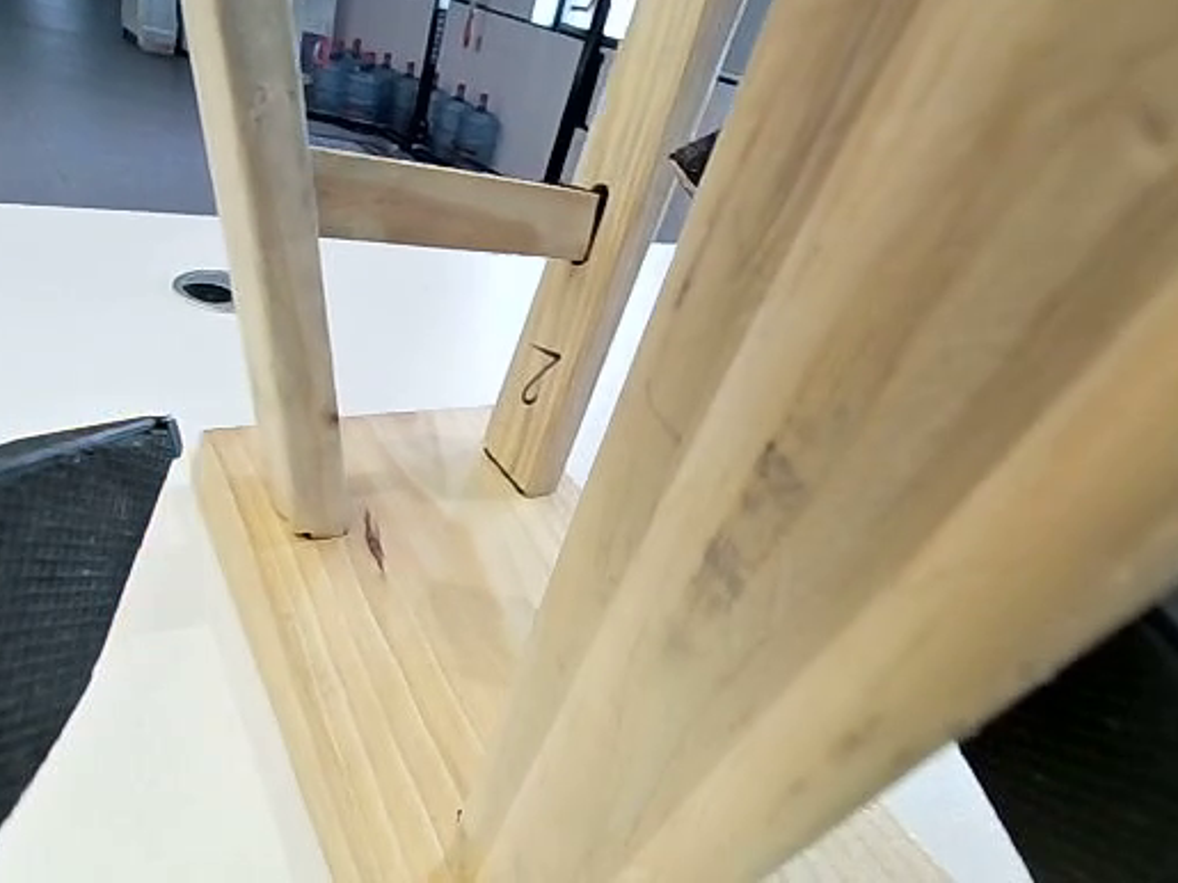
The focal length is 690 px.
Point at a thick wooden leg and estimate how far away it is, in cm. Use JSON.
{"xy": [266, 163], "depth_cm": 17.1}
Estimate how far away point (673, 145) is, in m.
0.232
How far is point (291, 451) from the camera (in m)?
0.218
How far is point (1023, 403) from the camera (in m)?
0.063
